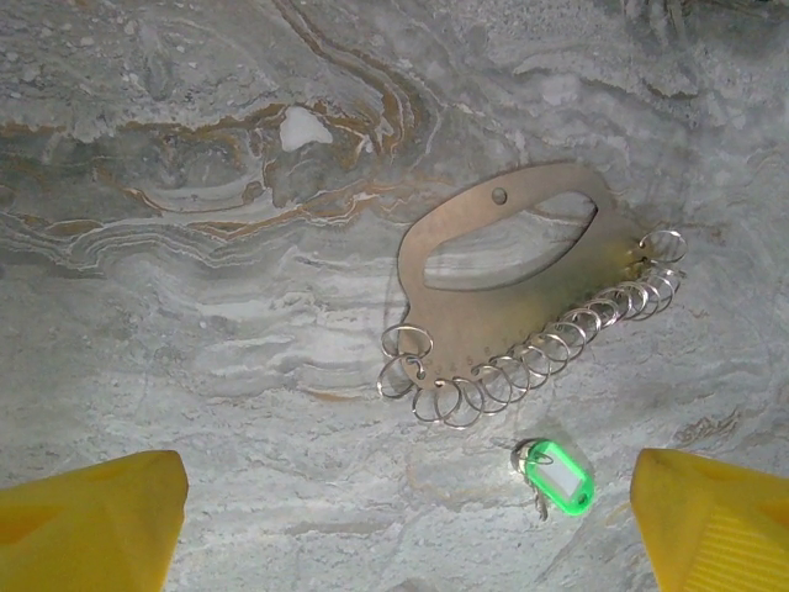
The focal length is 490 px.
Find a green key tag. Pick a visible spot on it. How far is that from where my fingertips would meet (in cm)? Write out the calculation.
Where the fingertips would meet: pixel (407, 478), depth ≈ 9.3 cm
Green key tag: pixel (551, 469), depth ≈ 24.0 cm
Ahead = object depth − fingertip depth = 24.0 − 9.3 = 14.7 cm
Right of the fingertips ≈ 7.4 cm
Down from the fingertips ≈ 5.1 cm
Straight-line distance = √(ahead² + right² + down²) = √(14.7² + 7.4² + 5.1²) = 17.2 cm
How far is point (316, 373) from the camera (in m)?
0.20
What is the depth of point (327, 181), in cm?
20.6
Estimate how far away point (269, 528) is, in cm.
19.9
